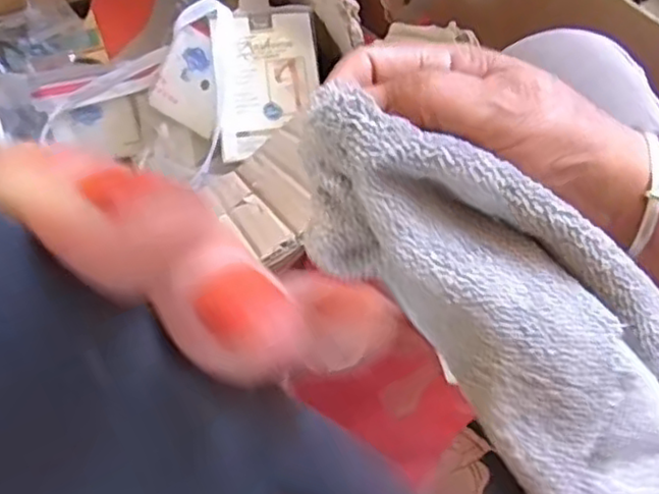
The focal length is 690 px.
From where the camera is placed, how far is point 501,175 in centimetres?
24.1

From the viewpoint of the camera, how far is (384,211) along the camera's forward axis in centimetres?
24.0

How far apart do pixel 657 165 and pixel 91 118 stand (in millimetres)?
647

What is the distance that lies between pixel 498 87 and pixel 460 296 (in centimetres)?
7.9

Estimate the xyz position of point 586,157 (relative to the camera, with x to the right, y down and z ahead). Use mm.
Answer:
(98, -34, 256)

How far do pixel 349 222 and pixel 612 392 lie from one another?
0.11 m

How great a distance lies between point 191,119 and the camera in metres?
0.70

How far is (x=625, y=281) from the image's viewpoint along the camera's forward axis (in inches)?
10.10

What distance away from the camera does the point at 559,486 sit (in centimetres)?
23.5

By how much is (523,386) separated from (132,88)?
0.63m

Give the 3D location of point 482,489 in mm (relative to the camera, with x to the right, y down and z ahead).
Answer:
(66, 103, 291)

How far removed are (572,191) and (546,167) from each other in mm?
19

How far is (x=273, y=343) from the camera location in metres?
0.07

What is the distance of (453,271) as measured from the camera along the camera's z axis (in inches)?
9.41

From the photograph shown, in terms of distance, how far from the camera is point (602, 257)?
25.2 cm

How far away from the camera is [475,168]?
0.24 m

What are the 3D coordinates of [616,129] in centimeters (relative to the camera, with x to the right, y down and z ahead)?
(11.5, -4.7, 26.5)
